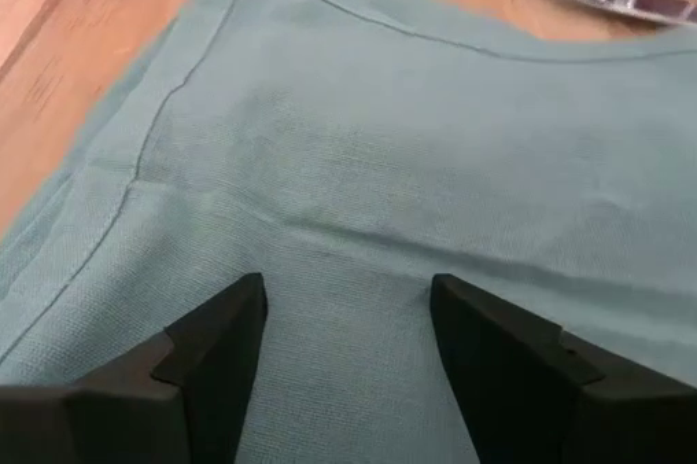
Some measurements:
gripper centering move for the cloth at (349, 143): 0.1 inches right / 1.3 inches up
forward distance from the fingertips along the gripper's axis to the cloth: 1.4 inches
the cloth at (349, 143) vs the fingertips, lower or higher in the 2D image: higher
